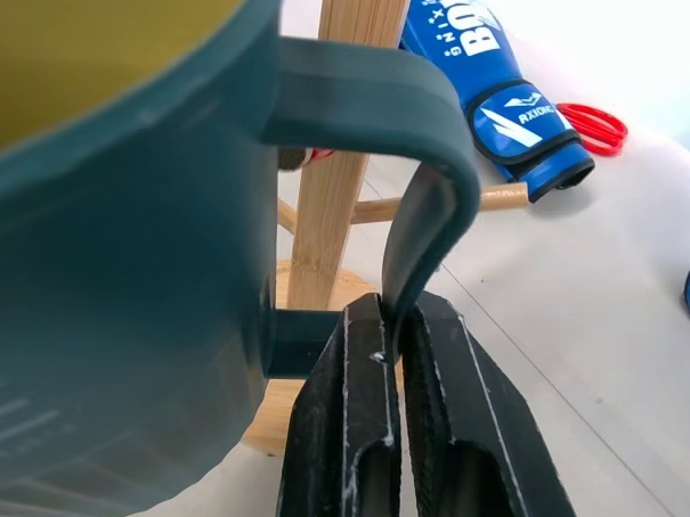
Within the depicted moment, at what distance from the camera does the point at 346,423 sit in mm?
60

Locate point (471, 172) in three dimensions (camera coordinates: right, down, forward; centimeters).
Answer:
(1.7, -1.2, 6.2)

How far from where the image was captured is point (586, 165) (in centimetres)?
31.5

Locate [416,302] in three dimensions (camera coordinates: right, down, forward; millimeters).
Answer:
(13, 8, 81)

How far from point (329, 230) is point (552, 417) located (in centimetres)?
18.6

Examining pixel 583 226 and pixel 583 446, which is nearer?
pixel 583 446

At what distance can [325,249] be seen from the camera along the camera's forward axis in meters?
0.164

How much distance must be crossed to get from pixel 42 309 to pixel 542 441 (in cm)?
6.6

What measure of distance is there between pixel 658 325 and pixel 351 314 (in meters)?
0.310

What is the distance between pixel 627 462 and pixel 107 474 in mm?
267

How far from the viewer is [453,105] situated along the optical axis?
65 mm

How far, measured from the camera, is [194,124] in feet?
0.173

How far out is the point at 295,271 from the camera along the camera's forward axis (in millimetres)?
176

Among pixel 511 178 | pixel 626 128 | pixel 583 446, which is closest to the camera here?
pixel 583 446

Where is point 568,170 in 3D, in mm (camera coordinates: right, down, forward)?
(154, -61, 307)

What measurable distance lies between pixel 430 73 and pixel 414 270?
30mm

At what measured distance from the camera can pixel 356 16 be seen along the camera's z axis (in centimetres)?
10.5

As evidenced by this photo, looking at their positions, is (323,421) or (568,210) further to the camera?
(568,210)

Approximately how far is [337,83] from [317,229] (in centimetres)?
10.0

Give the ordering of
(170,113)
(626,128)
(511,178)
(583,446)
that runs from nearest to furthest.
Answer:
(170,113) < (583,446) < (511,178) < (626,128)

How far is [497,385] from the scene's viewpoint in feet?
0.219

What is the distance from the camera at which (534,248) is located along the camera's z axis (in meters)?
0.333
